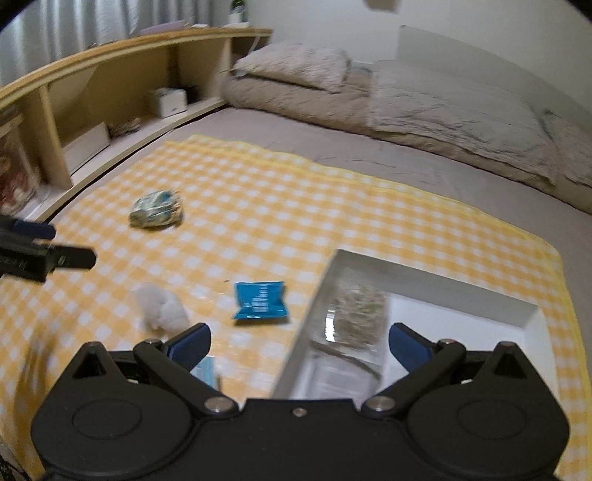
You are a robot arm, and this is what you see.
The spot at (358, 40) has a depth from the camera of 88 cm.
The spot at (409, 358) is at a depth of 11 cm.
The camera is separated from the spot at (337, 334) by 28 cm.
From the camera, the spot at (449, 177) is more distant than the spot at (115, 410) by 59 cm.
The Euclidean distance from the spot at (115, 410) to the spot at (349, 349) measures 25 cm.
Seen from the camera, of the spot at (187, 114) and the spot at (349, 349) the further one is the spot at (187, 114).
